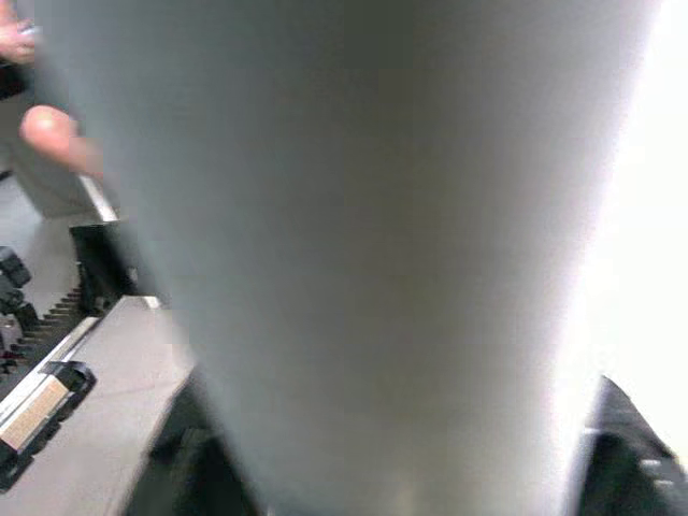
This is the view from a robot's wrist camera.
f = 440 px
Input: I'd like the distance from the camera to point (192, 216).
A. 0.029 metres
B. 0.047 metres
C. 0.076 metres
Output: B.
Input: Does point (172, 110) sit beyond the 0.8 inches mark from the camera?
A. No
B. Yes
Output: B.
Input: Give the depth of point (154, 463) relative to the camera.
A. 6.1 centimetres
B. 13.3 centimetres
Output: A.
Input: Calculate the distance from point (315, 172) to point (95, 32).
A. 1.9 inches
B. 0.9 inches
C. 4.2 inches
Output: B.
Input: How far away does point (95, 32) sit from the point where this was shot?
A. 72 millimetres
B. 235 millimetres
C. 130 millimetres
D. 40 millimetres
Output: D.
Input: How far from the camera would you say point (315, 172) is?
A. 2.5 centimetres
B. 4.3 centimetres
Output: B.
